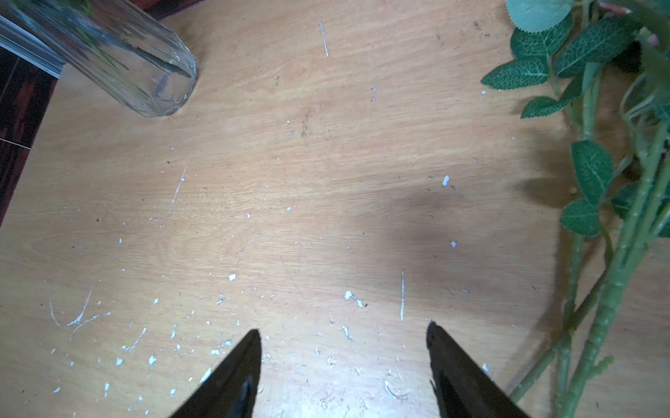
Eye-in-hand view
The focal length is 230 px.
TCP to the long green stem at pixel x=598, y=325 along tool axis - 1.8 cm
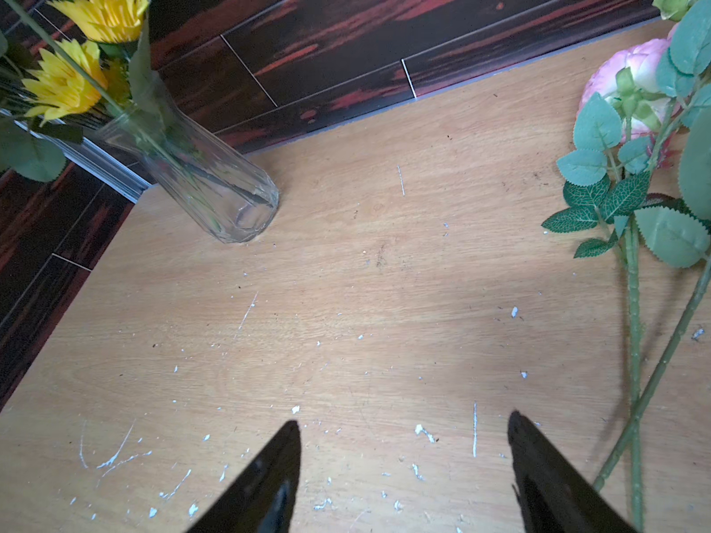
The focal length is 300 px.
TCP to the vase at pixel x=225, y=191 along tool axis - 30.8 cm
